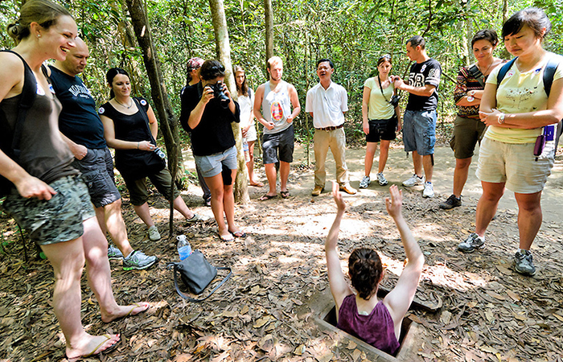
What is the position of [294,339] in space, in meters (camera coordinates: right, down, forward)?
(0.10, 1.14, 2.03)

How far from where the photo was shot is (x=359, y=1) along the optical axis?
22.4 ft

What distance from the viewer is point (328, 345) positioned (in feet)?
6.40

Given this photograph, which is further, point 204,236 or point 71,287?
point 204,236

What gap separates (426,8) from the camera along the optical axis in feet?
15.2

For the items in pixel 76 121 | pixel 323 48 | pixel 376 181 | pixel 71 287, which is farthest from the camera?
pixel 323 48

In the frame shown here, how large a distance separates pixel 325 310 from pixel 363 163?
17.1 feet

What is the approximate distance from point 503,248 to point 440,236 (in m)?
0.58

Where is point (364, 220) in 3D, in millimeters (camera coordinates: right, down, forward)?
(1121, 536, 3775)

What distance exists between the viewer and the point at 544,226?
11.5 feet

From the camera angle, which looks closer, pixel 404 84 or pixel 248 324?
pixel 248 324

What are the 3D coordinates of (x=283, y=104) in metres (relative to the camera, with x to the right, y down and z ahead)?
(0.03, -1.25, 4.59)

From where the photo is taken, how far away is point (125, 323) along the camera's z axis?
7.27ft

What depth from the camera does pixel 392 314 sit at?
6.15 ft

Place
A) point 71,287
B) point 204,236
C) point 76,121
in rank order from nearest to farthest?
point 71,287 → point 76,121 → point 204,236

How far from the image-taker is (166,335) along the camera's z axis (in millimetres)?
2092

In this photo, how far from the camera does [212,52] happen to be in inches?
305

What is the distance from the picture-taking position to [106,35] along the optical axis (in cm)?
722

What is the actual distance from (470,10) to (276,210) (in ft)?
13.6

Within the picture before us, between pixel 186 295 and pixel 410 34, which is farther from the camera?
pixel 410 34

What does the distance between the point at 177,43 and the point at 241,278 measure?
9.76 m

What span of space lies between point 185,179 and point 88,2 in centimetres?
300

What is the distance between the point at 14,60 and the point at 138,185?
2.05 m
